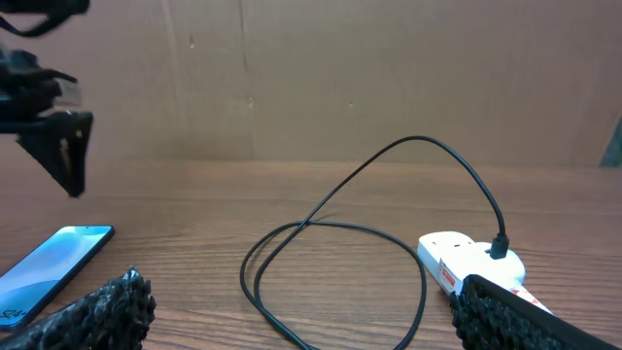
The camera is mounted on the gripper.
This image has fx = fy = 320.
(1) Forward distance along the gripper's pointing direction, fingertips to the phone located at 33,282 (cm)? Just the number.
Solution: 18.4
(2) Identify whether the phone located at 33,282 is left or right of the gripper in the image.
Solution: left
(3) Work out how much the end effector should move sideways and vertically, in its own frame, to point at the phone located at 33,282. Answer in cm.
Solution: 29.7 left; 17.5 down
